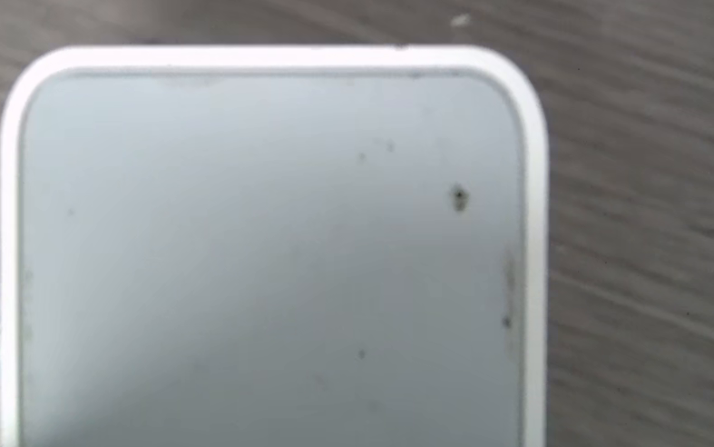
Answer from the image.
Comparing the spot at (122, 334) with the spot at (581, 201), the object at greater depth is the spot at (581, 201).
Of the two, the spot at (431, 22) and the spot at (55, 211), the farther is the spot at (431, 22).
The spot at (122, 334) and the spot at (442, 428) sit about 42 millimeters from each other.
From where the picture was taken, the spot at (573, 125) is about 100 millimeters away.
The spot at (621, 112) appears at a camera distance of 99 millimeters.
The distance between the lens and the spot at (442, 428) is 82 millimeters.
